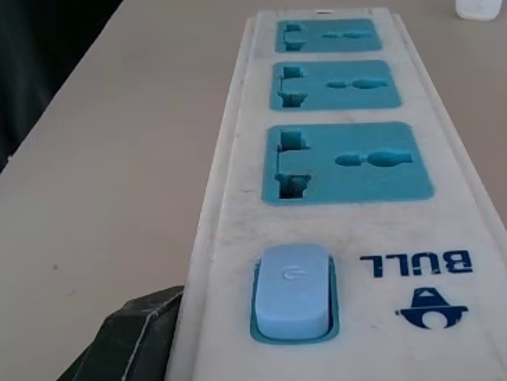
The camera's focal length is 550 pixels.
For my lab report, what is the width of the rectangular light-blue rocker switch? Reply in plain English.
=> The width of the rectangular light-blue rocker switch is 10 millimeters.
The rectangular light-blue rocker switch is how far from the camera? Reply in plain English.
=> The estimated depth of the rectangular light-blue rocker switch from the camera is 76 millimeters.
